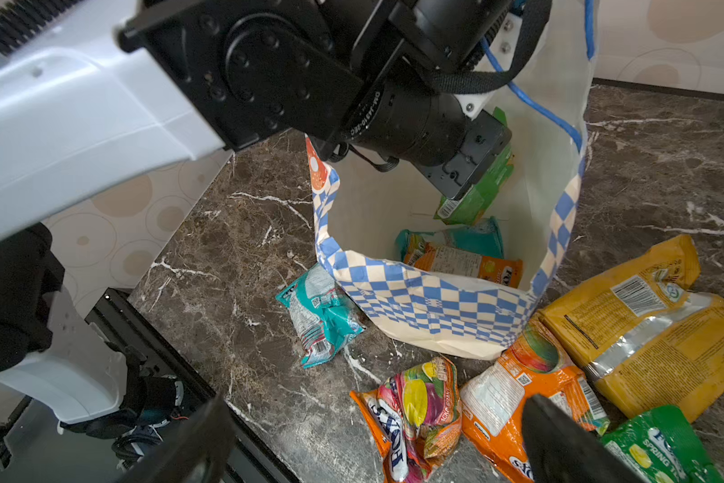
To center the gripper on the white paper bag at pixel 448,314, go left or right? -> Right
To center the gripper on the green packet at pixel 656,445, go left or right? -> Right
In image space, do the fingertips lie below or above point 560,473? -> Above
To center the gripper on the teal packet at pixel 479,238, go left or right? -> Right
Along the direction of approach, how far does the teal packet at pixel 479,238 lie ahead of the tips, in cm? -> 33.2 cm
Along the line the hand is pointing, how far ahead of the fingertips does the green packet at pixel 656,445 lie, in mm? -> 109 mm
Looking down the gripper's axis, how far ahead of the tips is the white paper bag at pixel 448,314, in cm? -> 12.1 cm
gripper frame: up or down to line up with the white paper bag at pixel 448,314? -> Down
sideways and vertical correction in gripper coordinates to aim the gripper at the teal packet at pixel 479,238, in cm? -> Right by 14.5 cm, then down by 10.4 cm
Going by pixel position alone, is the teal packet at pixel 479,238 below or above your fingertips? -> Above
